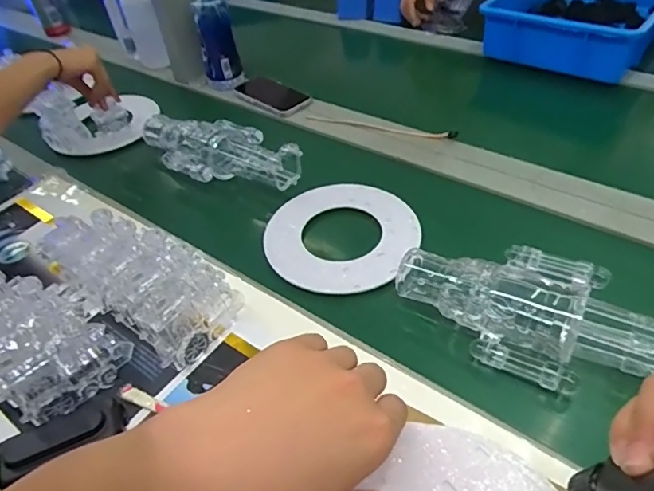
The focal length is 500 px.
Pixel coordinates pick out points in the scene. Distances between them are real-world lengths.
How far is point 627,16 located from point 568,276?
87.2cm

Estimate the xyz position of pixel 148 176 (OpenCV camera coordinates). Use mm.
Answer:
(-279, -108, 775)

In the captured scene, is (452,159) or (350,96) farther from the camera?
(350,96)

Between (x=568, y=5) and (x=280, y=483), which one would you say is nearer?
(x=280, y=483)

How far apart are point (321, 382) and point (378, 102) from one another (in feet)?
4.10

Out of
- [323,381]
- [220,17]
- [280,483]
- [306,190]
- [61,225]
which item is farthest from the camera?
[220,17]

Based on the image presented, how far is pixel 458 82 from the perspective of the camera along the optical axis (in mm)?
1140

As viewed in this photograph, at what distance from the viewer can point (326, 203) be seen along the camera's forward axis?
0.67 meters

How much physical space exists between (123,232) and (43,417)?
0.669 ft

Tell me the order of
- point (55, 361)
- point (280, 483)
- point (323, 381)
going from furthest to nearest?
point (55, 361) → point (323, 381) → point (280, 483)

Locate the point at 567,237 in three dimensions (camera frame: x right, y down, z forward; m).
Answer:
(0.325, -0.011, 0.671)

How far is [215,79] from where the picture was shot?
3.123 feet

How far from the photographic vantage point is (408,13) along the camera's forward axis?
42.16 inches

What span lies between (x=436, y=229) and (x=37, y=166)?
64.2 cm

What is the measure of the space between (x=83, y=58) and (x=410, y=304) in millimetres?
571

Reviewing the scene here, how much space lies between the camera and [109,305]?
0.56 meters

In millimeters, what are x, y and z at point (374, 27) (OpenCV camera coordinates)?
(105, -479, 1092)

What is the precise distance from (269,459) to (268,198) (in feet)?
1.95

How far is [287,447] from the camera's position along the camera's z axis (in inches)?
9.03

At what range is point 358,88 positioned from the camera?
137.5 cm

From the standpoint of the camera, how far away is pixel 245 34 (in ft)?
4.05

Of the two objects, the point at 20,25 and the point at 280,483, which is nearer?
the point at 280,483

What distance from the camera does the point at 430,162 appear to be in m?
0.75
